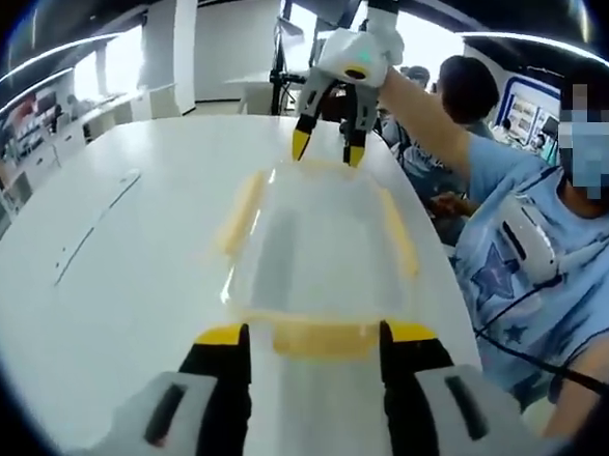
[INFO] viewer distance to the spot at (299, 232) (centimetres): 28
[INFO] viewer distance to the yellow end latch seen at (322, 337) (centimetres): 17
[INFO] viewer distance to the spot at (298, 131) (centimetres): 25
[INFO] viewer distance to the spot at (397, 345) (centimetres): 8
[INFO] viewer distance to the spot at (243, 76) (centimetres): 372
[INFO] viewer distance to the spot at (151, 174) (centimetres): 36
